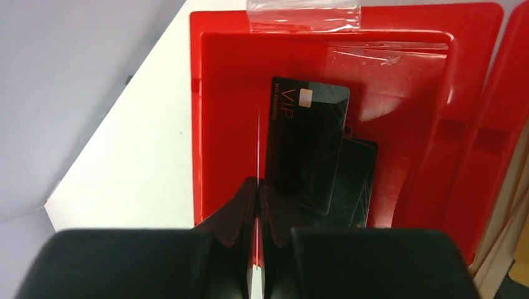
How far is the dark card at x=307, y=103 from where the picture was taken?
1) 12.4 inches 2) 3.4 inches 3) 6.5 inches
3)
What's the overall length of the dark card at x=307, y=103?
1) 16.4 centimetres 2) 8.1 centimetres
2)
